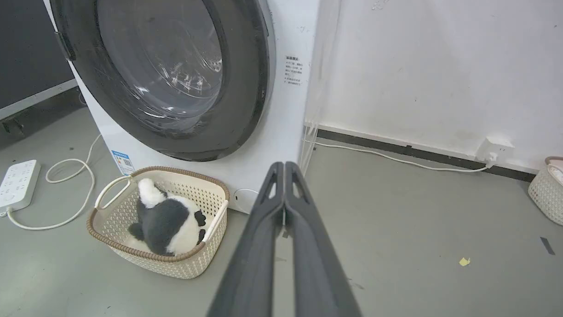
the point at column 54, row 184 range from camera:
0.76 metres
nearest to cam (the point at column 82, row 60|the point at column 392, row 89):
The point at column 82, row 60
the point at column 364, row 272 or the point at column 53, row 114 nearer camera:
The point at column 364, row 272
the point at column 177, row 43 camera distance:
0.45 metres
